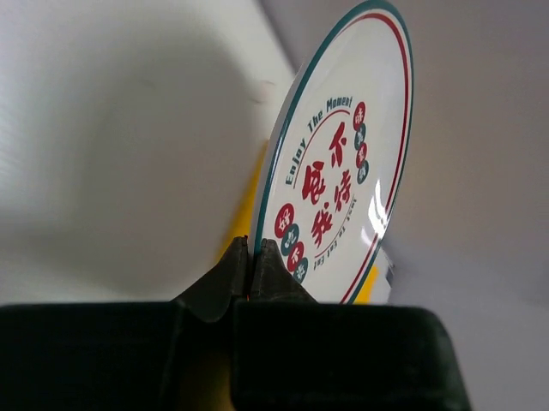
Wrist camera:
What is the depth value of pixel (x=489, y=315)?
Depth: 34.7 inches.
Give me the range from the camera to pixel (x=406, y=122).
Somewhere near 9.8 inches.
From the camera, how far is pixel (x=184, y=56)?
8.7 inches from the camera.
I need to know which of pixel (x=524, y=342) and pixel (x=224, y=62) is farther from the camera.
Pixel (x=524, y=342) is the more distant one.
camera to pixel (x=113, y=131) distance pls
7.5 inches from the camera.
